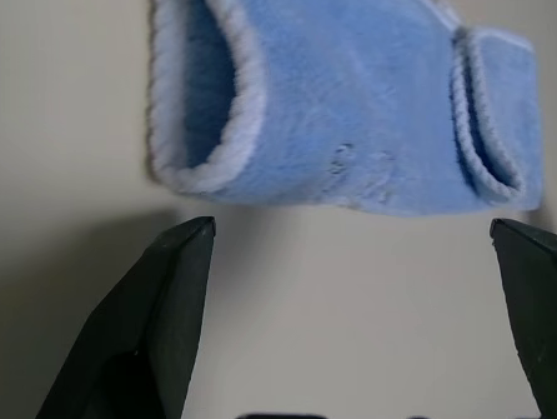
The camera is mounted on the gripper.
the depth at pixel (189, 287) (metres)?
0.107m.

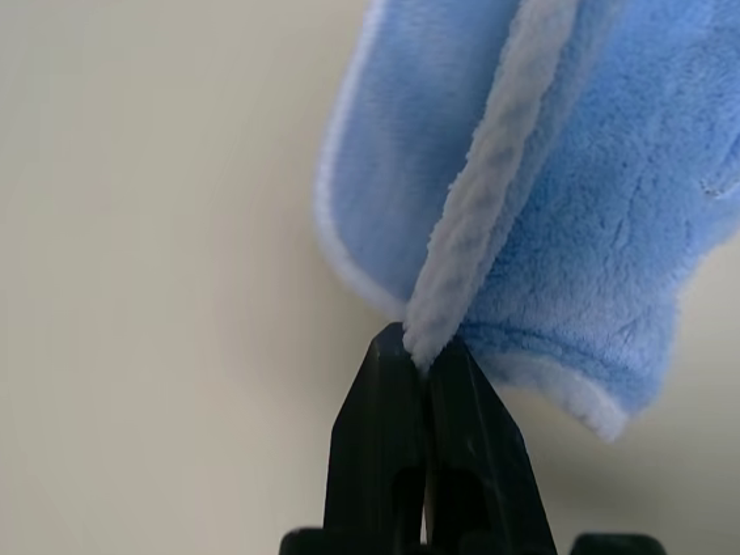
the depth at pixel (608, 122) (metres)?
0.123m.

